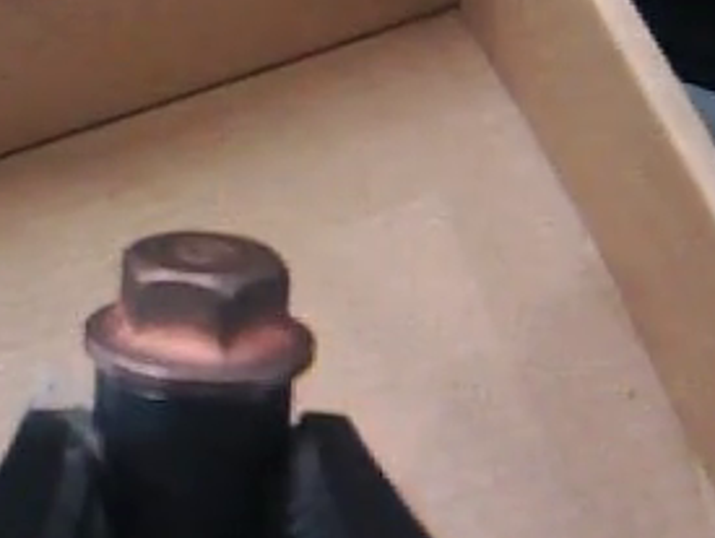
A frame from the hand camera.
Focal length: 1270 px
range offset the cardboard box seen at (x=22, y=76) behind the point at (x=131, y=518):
9.3 cm.
